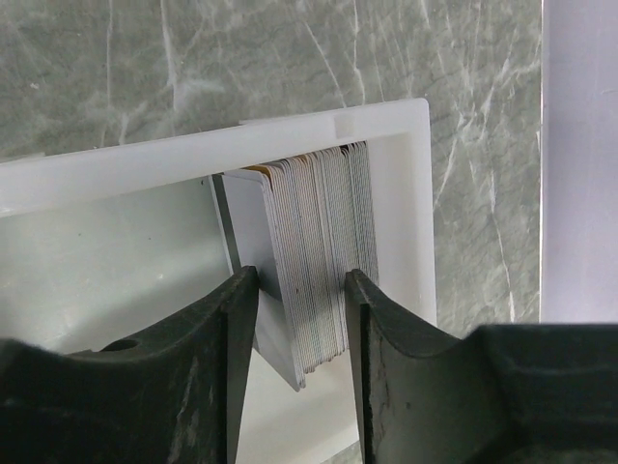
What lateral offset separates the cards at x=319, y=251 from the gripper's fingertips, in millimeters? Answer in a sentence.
The horizontal offset in the image from the tool tip to the cards at x=319, y=251 is 4mm right.
